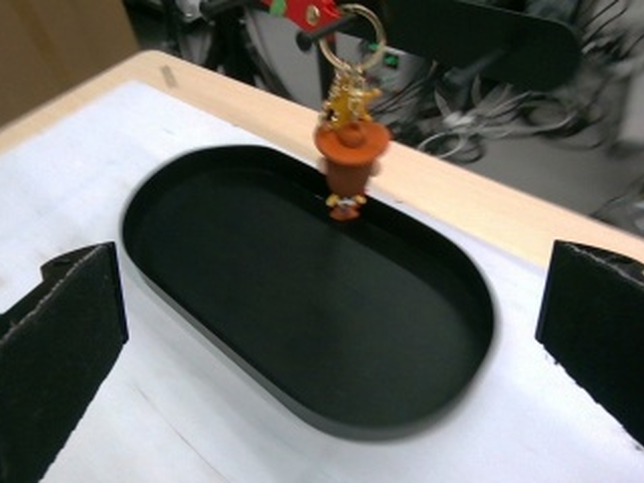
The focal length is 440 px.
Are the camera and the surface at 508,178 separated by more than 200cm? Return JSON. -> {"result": false}
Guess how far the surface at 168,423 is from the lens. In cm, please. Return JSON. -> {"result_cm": 26}
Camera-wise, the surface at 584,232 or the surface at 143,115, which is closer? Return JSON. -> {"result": "surface at 584,232"}
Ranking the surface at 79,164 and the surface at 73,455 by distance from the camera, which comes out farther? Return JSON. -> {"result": "surface at 79,164"}
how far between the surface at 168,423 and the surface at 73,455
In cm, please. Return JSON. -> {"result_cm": 6}
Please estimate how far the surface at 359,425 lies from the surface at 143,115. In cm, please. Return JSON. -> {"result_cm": 41}
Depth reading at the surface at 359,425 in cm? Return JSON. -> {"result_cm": 23}
